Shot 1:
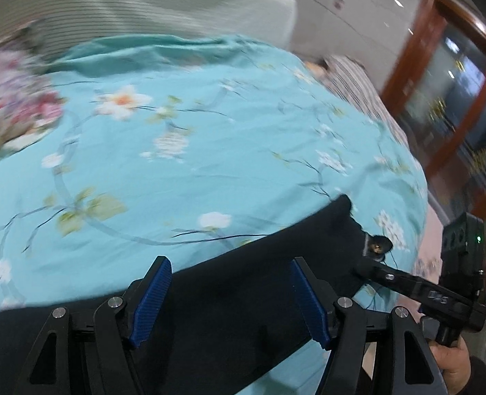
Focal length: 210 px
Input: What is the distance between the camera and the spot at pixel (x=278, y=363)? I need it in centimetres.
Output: 14 centimeters.
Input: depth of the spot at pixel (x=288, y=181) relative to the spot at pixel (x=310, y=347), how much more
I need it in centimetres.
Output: 12 centimeters.
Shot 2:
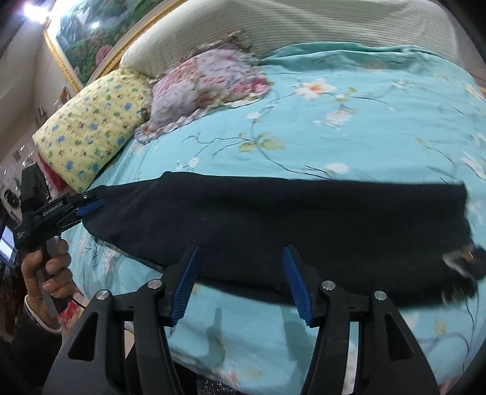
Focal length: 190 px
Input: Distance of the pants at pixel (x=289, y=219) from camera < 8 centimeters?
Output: No.
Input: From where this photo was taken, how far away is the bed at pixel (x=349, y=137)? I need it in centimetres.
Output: 23 centimeters.
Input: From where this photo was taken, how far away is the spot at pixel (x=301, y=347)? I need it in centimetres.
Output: 11 centimeters.
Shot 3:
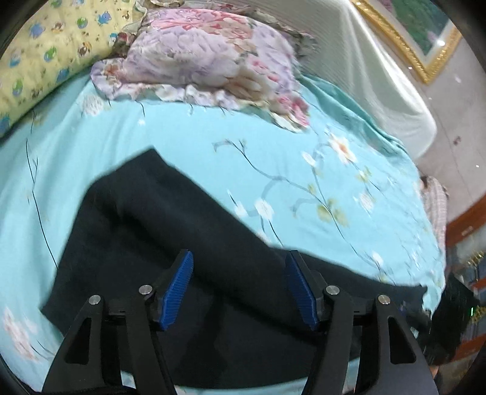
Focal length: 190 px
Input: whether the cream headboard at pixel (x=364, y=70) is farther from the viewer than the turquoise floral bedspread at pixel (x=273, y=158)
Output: Yes.
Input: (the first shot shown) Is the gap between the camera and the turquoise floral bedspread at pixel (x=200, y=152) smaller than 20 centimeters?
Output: No.
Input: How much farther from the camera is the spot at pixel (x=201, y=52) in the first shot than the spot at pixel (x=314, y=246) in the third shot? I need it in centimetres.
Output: 19 centimeters.
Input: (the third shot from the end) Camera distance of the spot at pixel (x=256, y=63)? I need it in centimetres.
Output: 55 centimeters.
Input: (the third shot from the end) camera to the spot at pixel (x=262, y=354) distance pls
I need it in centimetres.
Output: 14 centimeters.
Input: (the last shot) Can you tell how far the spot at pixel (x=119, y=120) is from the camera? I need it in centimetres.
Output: 22 centimeters.
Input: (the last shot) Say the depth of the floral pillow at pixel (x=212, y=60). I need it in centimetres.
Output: 26 centimeters.
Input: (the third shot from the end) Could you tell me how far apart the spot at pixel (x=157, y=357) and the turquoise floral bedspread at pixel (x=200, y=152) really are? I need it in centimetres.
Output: 24 centimeters.
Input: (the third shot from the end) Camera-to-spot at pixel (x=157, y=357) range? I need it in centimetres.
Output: 12 centimeters.
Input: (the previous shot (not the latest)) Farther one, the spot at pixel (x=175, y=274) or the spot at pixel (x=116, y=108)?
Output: The spot at pixel (x=116, y=108).
